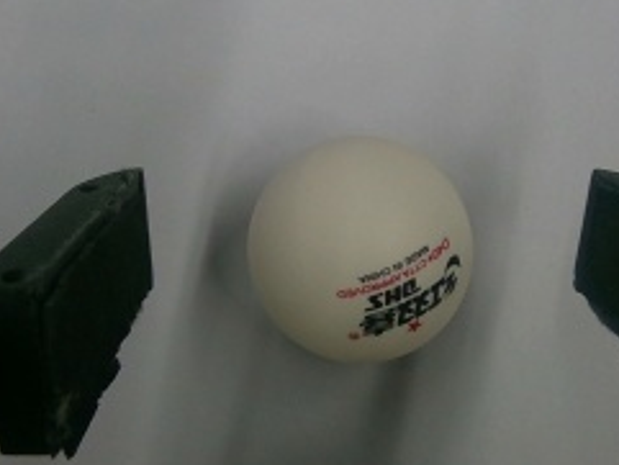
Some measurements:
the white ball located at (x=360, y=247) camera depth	3.4 inches
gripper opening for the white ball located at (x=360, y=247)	1.5 inches
